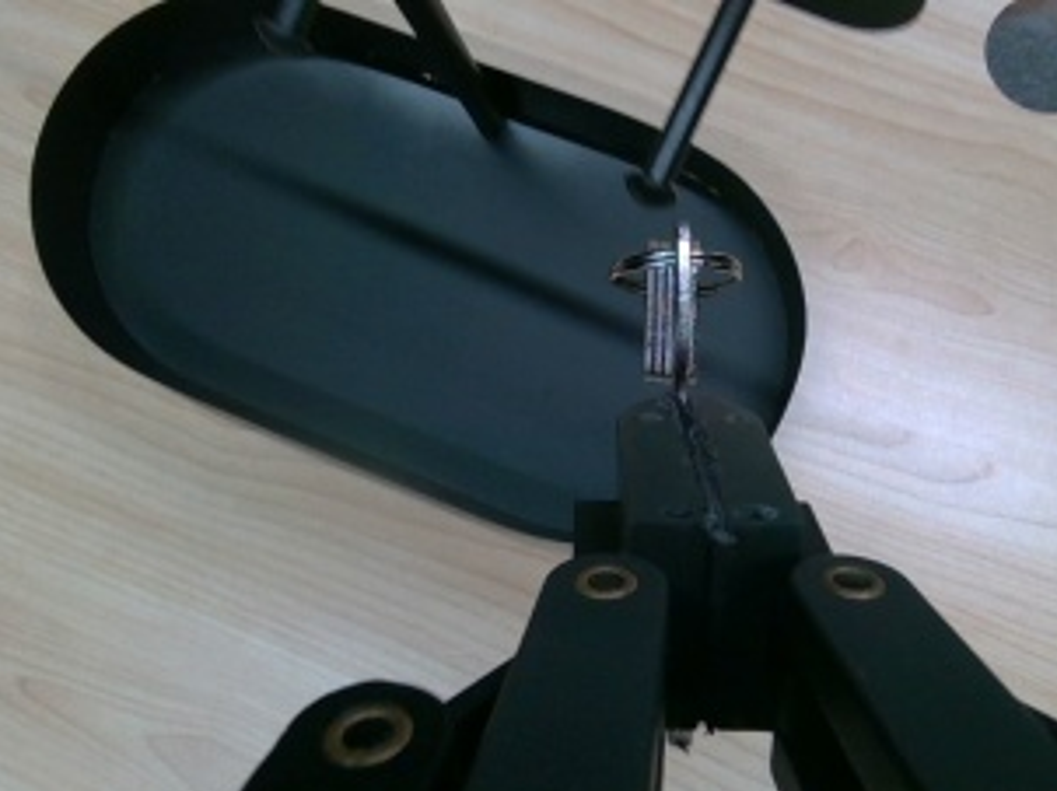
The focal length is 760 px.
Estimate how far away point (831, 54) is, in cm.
29.8
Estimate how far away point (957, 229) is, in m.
0.292
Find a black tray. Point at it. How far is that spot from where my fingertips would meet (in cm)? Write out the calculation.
Where the fingertips would meet: at (682, 463), depth ≈ 11.2 cm
Black tray: at (330, 260), depth ≈ 30.2 cm
Ahead = object depth − fingertip depth = 30.2 − 11.2 = 19.0 cm
Right of the fingertips ≈ -12.5 cm
Down from the fingertips ≈ -7.0 cm
Distance = √(ahead² + right² + down²) = √(19.0² + (-12.5)² + (-7.0)²) = 23.8 cm
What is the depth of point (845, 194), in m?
0.295
